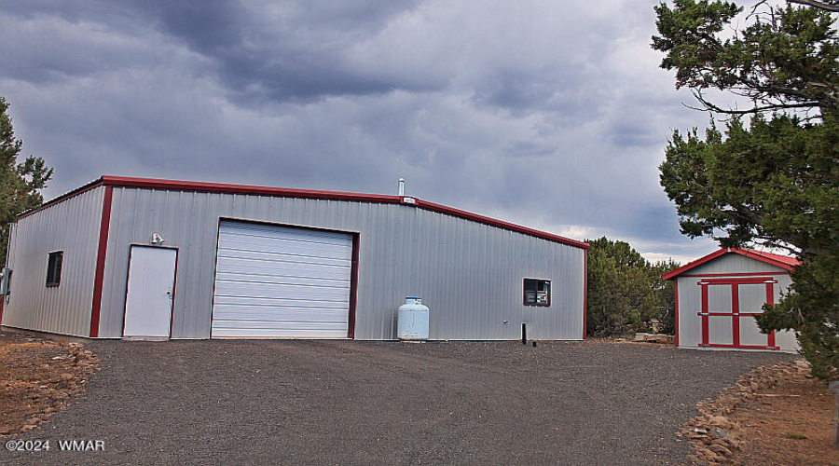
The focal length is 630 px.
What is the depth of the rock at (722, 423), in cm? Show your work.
Opposite edges: (710, 419), (732, 423)
True size ≈ 25.1 cm
Size in the image = √((732 − 710)² + (423 − 419)²) = 22 px
Distance from the camera = focal length × true size ÷ size in the image = 630 × 25.1 ÷ 22 = 718.8 cm
